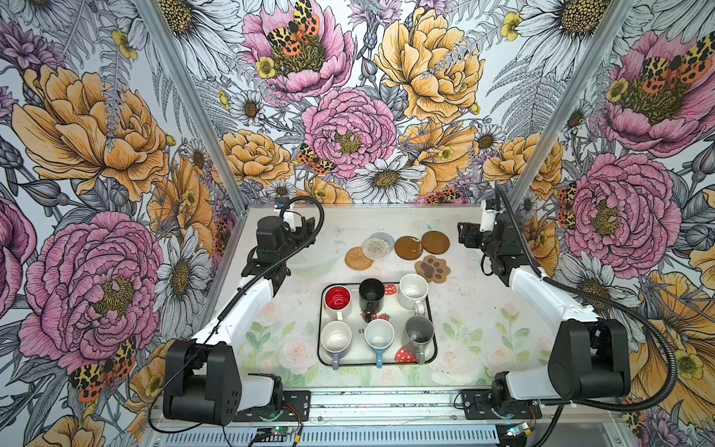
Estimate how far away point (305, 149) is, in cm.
108.0
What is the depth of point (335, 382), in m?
0.79
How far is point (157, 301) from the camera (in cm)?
77.0
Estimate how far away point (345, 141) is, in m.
1.05
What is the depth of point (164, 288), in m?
0.80
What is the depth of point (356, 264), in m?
1.05
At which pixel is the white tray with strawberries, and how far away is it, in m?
(345, 335), 0.854 m
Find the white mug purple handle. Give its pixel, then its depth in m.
(336, 336), 0.860 m
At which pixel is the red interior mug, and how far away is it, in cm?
(337, 298), 93.2 cm
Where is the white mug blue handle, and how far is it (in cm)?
(379, 335), 85.7 cm
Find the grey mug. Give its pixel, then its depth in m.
(419, 330), 0.849 m
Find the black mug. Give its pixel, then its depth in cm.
(371, 291), 92.1 cm
